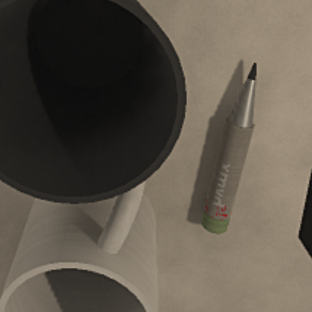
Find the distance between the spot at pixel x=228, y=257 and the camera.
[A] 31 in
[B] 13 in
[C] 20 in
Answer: [B]
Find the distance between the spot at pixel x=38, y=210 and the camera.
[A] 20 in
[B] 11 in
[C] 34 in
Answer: [B]
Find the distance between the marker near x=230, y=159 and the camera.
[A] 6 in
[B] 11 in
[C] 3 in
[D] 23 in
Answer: [B]
